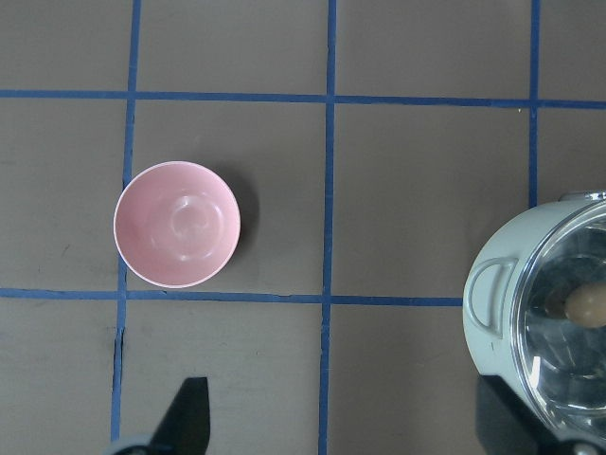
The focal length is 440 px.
How far apart are the jaw tips and the pot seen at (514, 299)?
A. 28 centimeters
B. 48 centimeters
A

What's the range from the camera to the tan egg?
A. 20 centimeters
B. 44 centimeters
C. 9 centimeters
D. 96 centimeters
B

From the wrist camera, does the tan egg show up left or right of the gripper?
A. left
B. right
B

